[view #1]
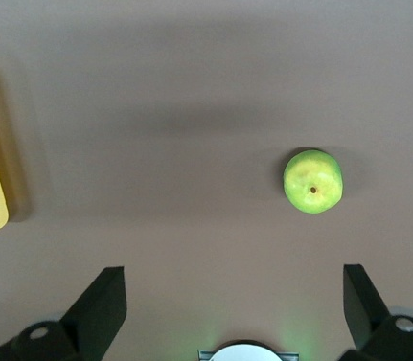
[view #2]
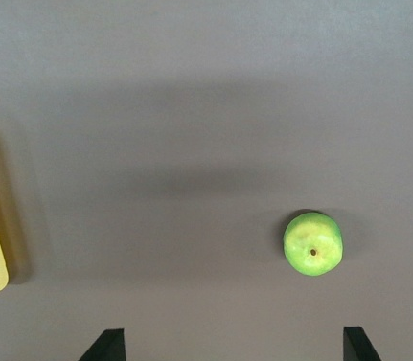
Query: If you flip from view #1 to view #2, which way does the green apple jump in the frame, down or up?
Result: down
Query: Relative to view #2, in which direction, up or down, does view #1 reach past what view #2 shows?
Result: down
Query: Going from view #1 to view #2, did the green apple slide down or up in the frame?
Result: down
